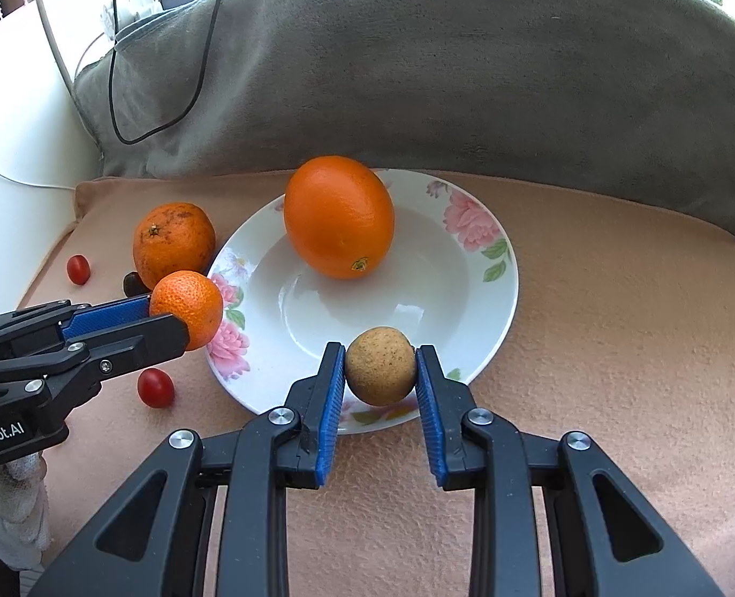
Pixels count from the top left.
> How much depth separates pixel (453, 445) from pixel (559, 77)? Report lengths in millimetres.
approximately 63 mm
> Which is at less depth: pixel (633, 180) or pixel (623, 136)?
pixel (623, 136)
> From this vantage point, how far off is pixel (417, 162)? Report lengths in millimetres.
approximately 230 mm
> Distance of pixel (384, 142) from the lens? Report lengths in millimetres.
approximately 220 mm
> Where along the depth axis is pixel (480, 445), counting from the camera? Report lengths in millimetres.
approximately 73 mm
> Distance from pixel (417, 162) to pixel (623, 136)? Report lengths in millimetres.
approximately 155 mm
> Please estimate how far pixel (559, 77) lies from pixel (384, 142). Report lengths in millimetres.
approximately 132 mm
